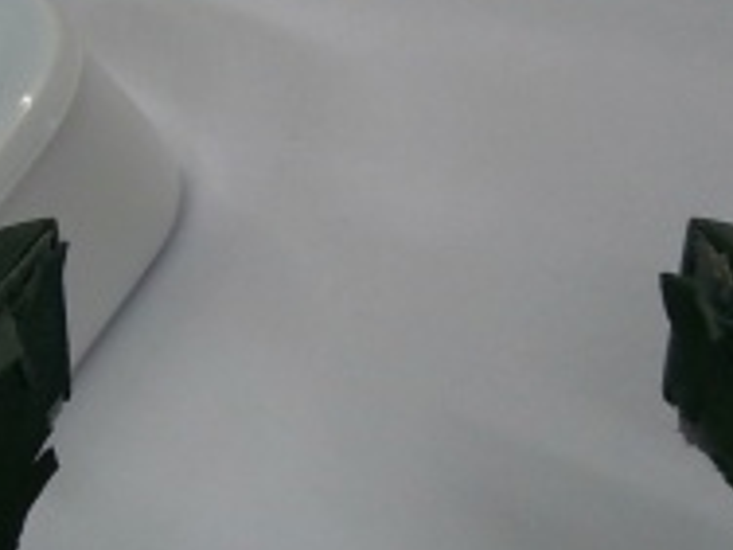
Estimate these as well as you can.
Between the spot at pixel [395, 438] and the spot at pixel [290, 247], the lens is nearest to the spot at pixel [395, 438].
Between the spot at pixel [395, 438] and the spot at pixel [290, 247], the distance is 2.1 in.
Between the spot at pixel [294, 157] and the spot at pixel [419, 243], the distance is 1.7 in.
The distance from the camera to the spot at pixel [341, 1] comes out to 9.1 in.
Between the spot at pixel [294, 157] and the spot at pixel [606, 337], the object deeper in the scene is the spot at pixel [294, 157].
The distance from the camera to the spot at pixel [360, 146] comes out to 8.2 in.
The straight-line distance between the spot at pixel [360, 146] and the spot at pixel [341, 1] is 1.9 in.
